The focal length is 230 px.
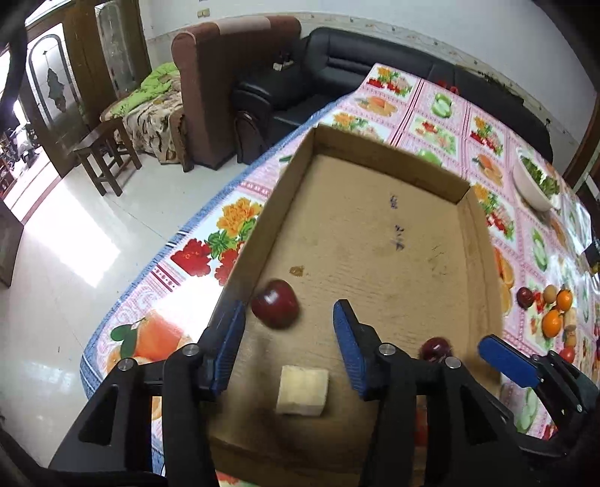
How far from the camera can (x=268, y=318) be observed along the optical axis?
137 mm

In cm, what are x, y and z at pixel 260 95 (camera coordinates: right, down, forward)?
(-14.4, -76.9, 100.1)

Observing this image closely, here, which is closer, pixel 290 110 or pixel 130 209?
pixel 290 110

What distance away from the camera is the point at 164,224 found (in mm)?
1196

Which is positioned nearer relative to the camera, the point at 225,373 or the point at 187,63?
the point at 225,373

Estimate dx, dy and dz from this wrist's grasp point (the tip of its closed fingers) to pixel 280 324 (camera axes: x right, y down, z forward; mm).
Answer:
(-5, 16, 10)

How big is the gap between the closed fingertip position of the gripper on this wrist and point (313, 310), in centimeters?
3.4

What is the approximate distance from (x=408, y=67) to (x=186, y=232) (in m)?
1.48

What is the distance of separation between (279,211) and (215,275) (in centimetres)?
7.3

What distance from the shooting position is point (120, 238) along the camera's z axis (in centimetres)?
113.8

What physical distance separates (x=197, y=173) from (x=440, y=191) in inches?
58.34

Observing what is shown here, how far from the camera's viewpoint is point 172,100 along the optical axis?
1.27m

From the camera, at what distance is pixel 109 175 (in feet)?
3.85

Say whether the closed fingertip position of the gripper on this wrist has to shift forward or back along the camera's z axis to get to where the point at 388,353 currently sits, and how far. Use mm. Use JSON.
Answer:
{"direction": "back", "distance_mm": 56}

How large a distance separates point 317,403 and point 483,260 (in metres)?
0.20

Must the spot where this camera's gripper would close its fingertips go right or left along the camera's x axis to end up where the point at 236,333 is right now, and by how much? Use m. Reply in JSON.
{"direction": "left", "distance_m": 0.024}

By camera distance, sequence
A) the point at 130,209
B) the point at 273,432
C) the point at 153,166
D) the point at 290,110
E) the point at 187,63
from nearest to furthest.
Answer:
1. the point at 273,432
2. the point at 187,63
3. the point at 290,110
4. the point at 130,209
5. the point at 153,166

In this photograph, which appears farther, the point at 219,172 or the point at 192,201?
the point at 219,172

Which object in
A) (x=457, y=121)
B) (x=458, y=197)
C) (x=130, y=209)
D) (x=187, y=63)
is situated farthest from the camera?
(x=130, y=209)

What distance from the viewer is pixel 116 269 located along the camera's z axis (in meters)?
1.03

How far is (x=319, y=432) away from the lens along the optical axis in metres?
0.11

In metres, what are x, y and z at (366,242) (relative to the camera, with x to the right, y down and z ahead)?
(0.066, -0.002, 0.190)

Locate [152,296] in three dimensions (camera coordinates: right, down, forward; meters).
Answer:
(-0.108, 0.040, 0.157)

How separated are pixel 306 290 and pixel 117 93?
3199 mm

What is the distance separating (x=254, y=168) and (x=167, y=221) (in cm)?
116.7

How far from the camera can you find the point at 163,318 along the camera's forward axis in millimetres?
149

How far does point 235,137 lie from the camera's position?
4.320 feet
